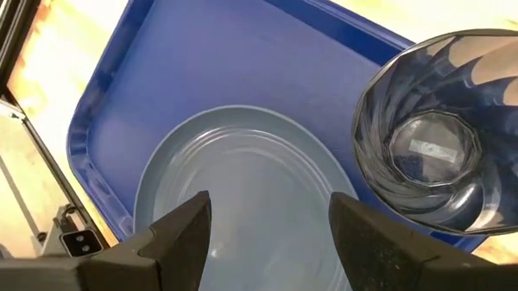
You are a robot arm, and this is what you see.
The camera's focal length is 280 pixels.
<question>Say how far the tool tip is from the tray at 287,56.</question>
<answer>21.7cm</answer>
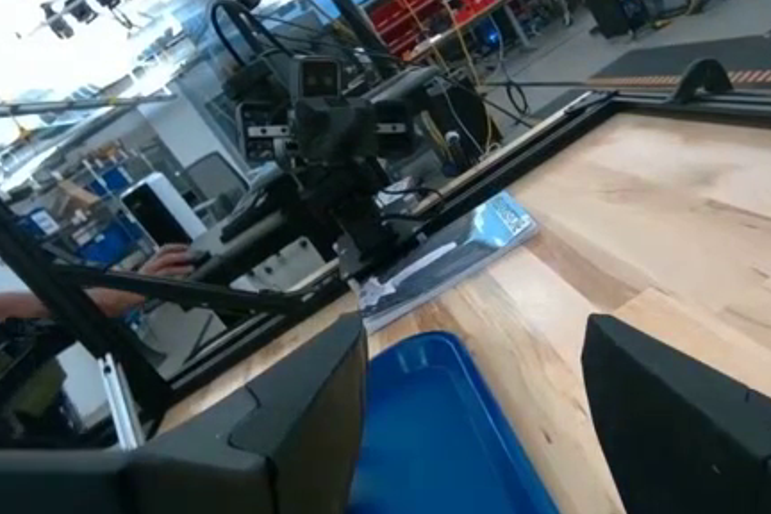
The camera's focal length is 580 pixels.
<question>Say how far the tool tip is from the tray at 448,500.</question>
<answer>27.7cm</answer>
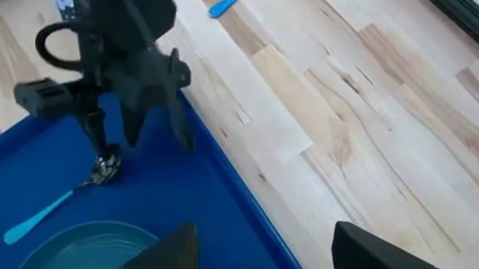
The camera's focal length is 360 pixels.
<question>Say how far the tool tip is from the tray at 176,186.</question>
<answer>34.8cm</answer>
